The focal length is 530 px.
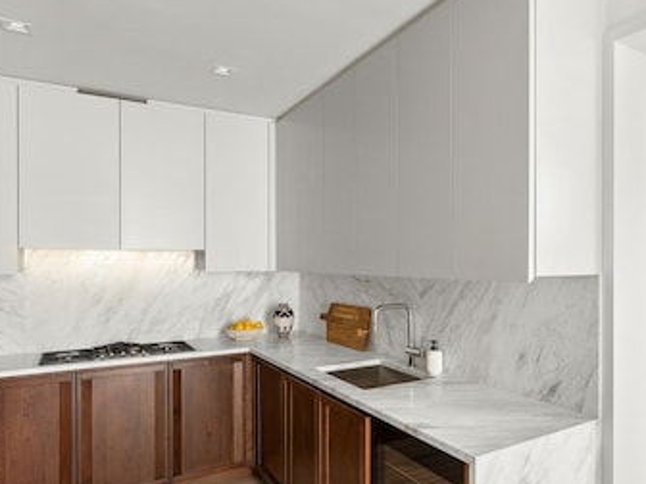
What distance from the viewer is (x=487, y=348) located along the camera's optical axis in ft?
7.54

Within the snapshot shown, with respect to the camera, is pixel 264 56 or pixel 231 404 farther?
pixel 231 404

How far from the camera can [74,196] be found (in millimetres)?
3312

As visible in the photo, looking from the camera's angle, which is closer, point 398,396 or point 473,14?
point 473,14

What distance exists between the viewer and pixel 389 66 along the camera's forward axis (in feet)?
7.72

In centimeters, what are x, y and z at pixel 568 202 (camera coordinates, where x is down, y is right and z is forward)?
(-13, 82, 164)

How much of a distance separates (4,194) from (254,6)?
6.12 ft

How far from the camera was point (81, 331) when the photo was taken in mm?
3570

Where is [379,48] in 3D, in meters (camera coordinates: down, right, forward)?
(-0.89, 0.28, 2.45)

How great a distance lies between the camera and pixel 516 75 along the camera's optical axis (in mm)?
1631

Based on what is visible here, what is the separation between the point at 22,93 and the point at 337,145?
1758 mm

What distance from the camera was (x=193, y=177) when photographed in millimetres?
3613

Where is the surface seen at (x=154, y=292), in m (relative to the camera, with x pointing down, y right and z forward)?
(0.35, -1.10, 3.77)

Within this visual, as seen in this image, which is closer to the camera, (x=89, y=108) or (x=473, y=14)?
(x=473, y=14)

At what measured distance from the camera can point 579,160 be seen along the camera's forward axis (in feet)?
5.49

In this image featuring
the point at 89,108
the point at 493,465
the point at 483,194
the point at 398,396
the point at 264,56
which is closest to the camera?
the point at 493,465

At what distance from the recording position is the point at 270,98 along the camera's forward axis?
11.1 ft

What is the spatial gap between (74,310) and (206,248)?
878 mm

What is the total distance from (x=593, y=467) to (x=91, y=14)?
2.60 meters

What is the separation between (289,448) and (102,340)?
1534 mm

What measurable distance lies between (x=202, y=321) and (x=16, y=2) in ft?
7.30

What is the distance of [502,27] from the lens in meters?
1.69

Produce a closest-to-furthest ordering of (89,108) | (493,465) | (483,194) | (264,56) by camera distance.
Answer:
(493,465) < (483,194) < (264,56) < (89,108)
